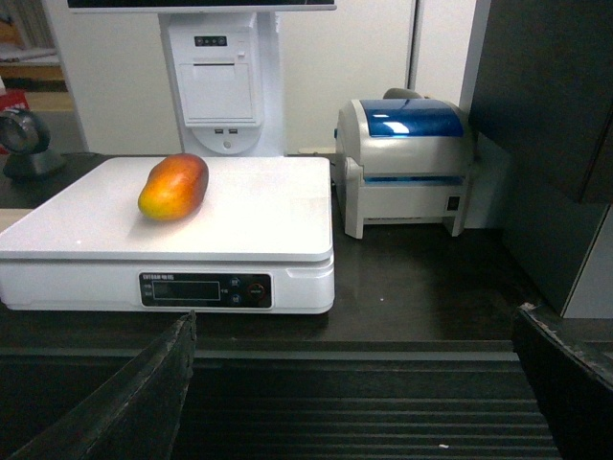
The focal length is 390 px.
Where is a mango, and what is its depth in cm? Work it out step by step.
Position in the image: (173, 187)
Edges: (149, 176), (202, 200)
Size in the image = √((202 - 149)² + (200 - 176)²) = 58 px
True size ≈ 6.0 cm
Depth = focal length × true size / size in the image = 390 × 6.0 / 58 = 40.3 cm
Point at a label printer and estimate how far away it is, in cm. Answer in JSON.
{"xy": [407, 163], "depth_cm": 50.8}
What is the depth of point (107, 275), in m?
0.383
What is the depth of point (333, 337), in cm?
39.6
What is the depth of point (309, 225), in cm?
41.8
